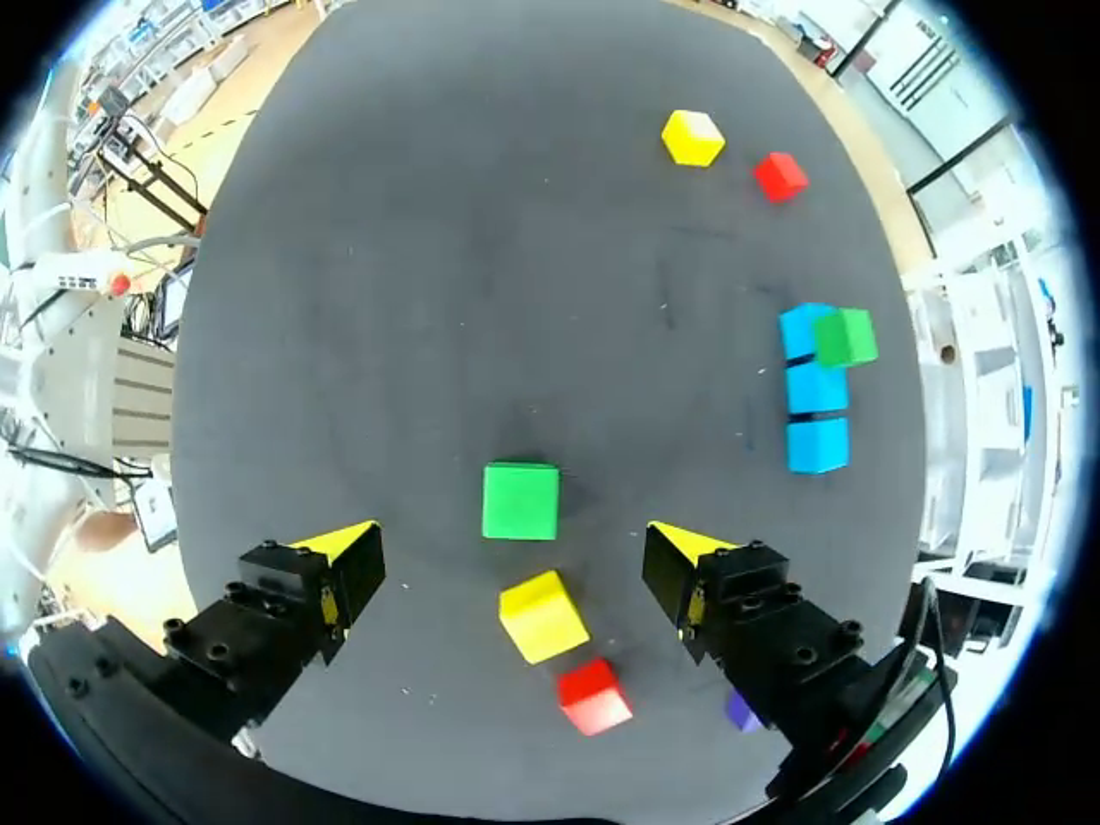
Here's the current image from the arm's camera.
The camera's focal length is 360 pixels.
Operator: Which horizontal direction should the red cube at (781, 179) be moved so that it is in the centre of the image, not off to one side?
Robot: Left.
Operator: To reach the red cube at (781, 179), which way would the green cube at (521, 490) need to slide across the image, right or left?
Robot: Right.
Operator: So if the red cube at (781, 179) were to go to where the yellow cube at (540, 617) is, what's that move in the camera's left/right, up/down and forward/back? Measure in cm.
Robot: 18.6 centimeters left, 26.1 centimeters down, 4.8 centimeters back.
